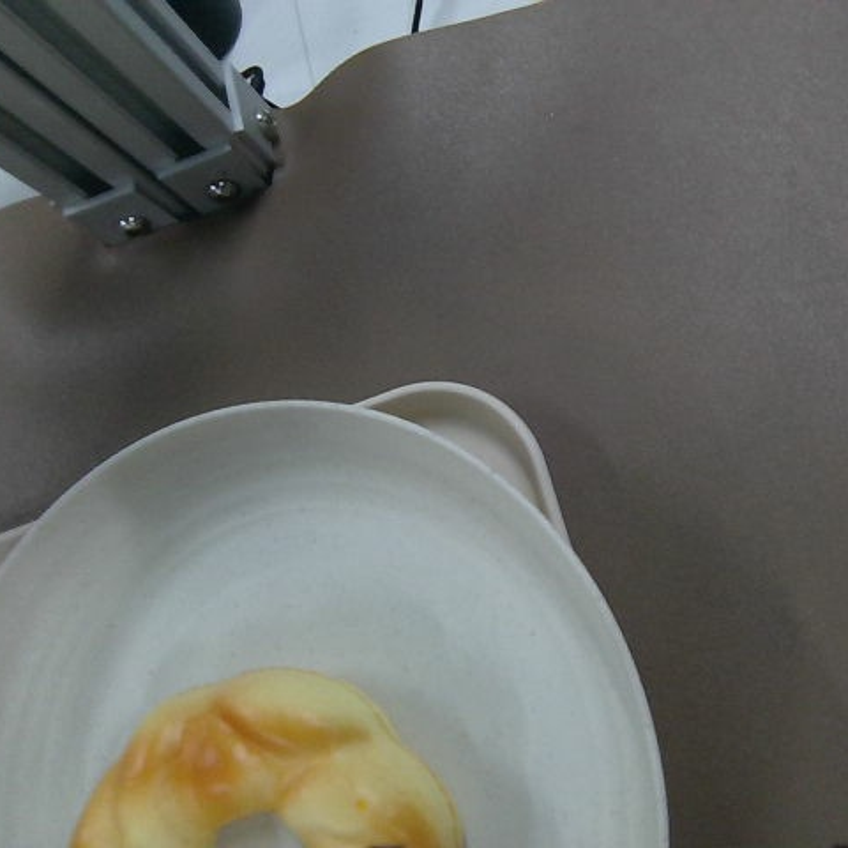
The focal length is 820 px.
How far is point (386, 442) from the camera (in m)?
0.221
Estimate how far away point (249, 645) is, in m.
0.230
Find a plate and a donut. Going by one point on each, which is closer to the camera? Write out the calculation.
Plate: at (304, 534), depth ≈ 23.2 cm
Donut: at (288, 742), depth ≈ 19.3 cm
Comparison: 19.3 < 23.2
Closer to the camera: donut
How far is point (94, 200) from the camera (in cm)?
25.4
